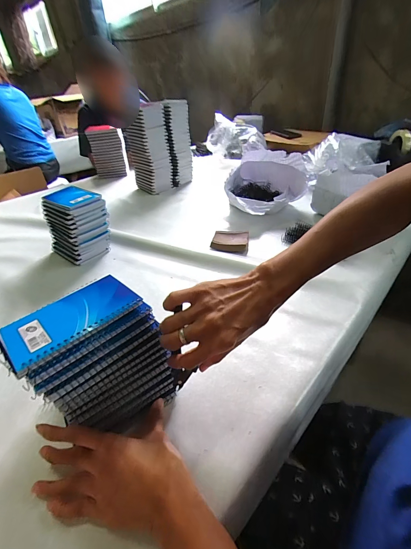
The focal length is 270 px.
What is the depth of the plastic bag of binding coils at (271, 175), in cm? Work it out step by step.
Edges: (225, 182), (307, 182)
Real size: about 24.5 cm
Size in the image = 307 - 225 = 82 px
Distance from the camera = focal length * real size / size in the image = 270 * 24.5 / 82 = 80.7 cm
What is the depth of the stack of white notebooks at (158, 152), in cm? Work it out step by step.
Edges: (157, 101), (157, 194)
Real size: about 35.6 cm
Size in the image = 194 - 101 = 93 px
Distance from the camera = focal length * real size / size in the image = 270 * 35.6 / 93 = 103.4 cm
